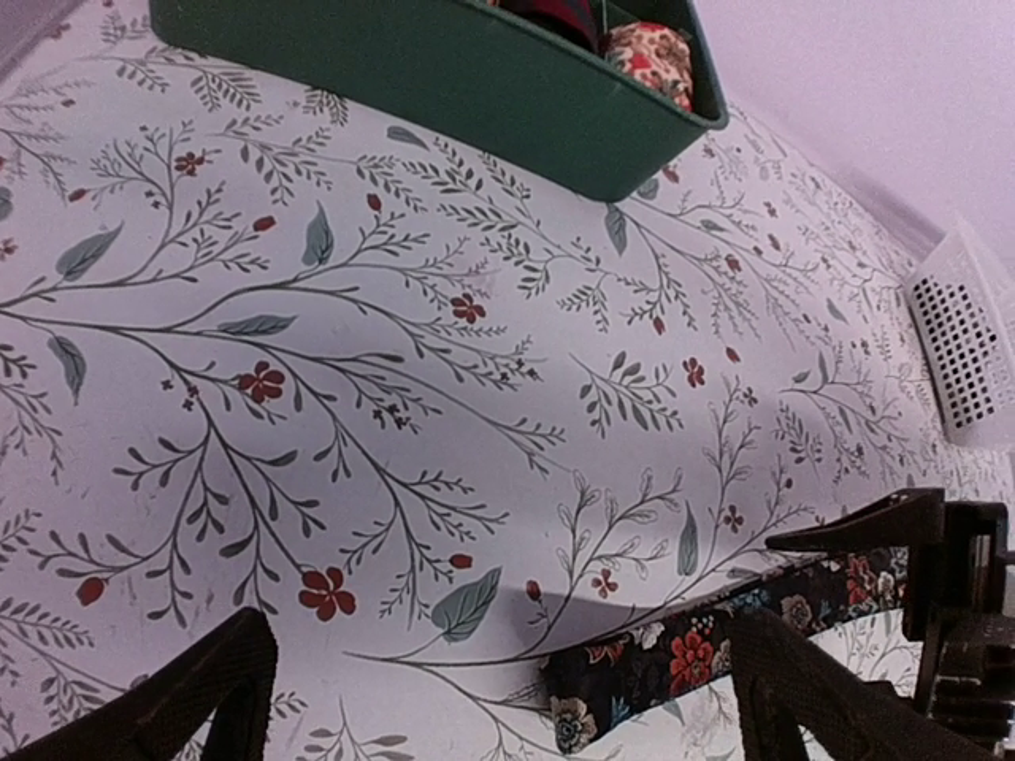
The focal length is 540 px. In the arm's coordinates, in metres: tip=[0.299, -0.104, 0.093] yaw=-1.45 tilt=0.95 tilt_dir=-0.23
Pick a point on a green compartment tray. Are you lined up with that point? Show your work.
Green compartment tray: at (460, 67)
Spot straight below the gripper: (390, 625)
Gap right in the image: about -0.004 m
Gap up in the image: about 0.221 m
Image right, in the arm's axes = (cos(yaw), sin(yaw)) = (cos(-1.45), sin(-1.45)) = (0.121, -0.993)
Image up, in the arm's axes = (-sin(yaw), cos(yaw)) = (0.993, 0.121)
Move = gap right * image right + gap up * image up = -0.004 * (0.121, -0.993) + 0.221 * (0.993, 0.121) = (0.219, 0.031) m
New position = tip + move = (0.299, -0.104) + (0.219, 0.031) = (0.518, -0.073) m
Distance to move = sqrt(0.219^2 + 0.031^2) = 0.221 m
Lined up (within 0.02 m)? 0.221 >= 0.02, so no
